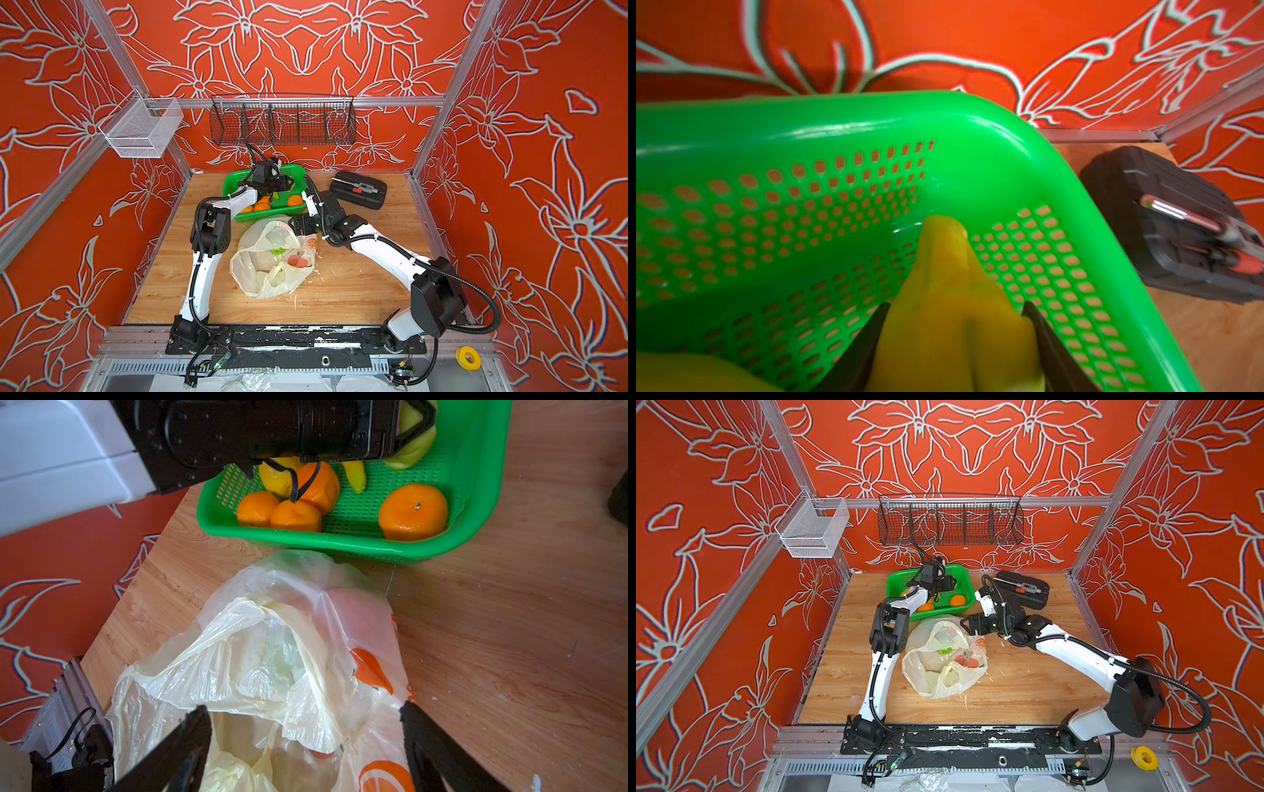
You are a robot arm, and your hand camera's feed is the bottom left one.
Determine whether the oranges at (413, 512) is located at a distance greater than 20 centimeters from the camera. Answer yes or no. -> Yes
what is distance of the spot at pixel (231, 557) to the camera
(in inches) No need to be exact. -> Roughly 17 inches.
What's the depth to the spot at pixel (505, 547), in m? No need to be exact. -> 0.25 meters or so.
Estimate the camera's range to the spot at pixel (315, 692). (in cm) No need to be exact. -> Roughly 17 centimeters.
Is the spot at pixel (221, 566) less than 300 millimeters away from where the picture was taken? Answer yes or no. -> No
